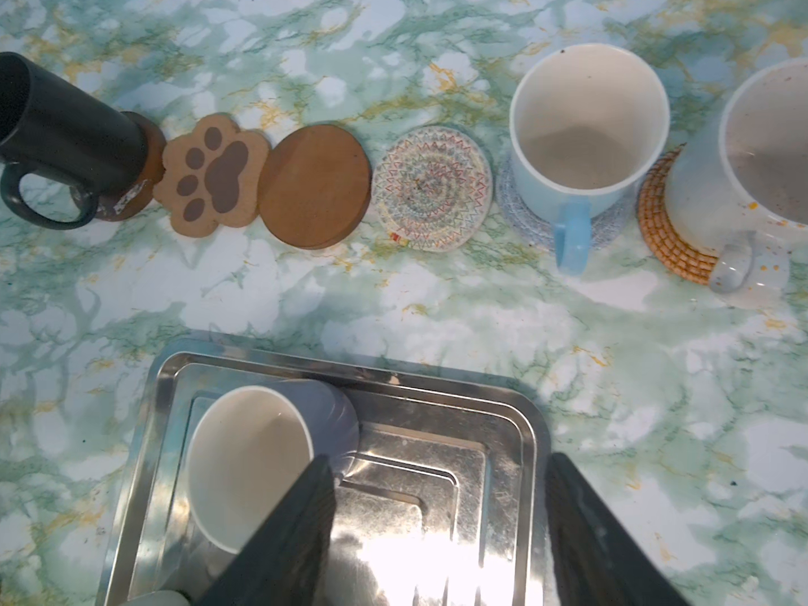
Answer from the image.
1. If the image were flipped so that up becomes down, which side of the black mug at pixel 41,122 would the rattan round at pixel 657,222 be on, left or right?
Right
2. If a scanner bar swept this photo starting at its right side, which would it pass over sooner, the rattan round at pixel 657,222 or the black mug at pixel 41,122?
The rattan round
